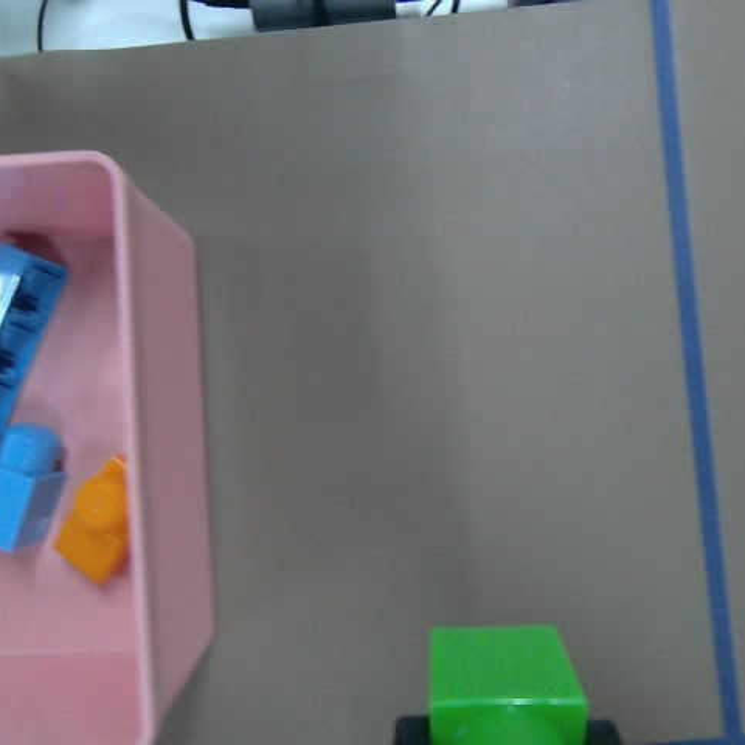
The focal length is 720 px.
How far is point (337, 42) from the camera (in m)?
0.39
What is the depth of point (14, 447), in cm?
36.1
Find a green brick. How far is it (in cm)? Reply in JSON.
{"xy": [505, 686], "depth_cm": 15.0}
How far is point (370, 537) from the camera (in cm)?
38.1
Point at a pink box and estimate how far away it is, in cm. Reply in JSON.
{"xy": [61, 658], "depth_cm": 38.1}
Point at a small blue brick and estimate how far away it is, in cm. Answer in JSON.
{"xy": [16, 485], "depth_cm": 35.6}
